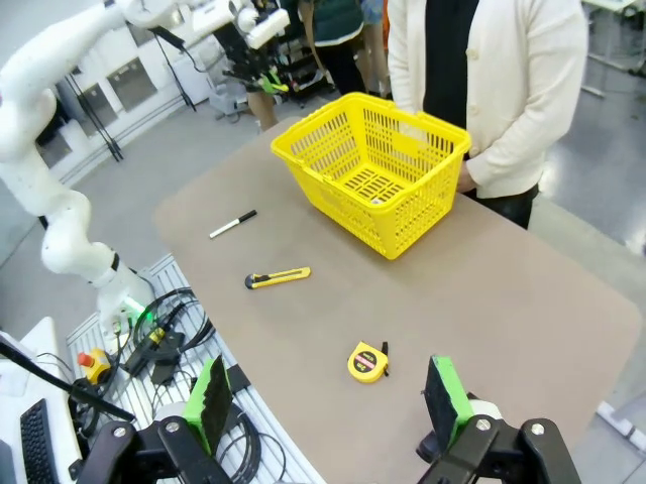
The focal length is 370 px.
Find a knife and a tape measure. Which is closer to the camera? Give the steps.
Knife: at (278, 277), depth ≈ 75.7 cm
Tape measure: at (367, 361), depth ≈ 57.7 cm
Depths: 57.7 < 75.7
Answer: tape measure
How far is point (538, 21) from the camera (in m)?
0.458
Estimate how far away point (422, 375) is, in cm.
55.8
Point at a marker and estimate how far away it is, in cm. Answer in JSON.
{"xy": [233, 224], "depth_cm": 91.0}
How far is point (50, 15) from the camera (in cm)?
246.7
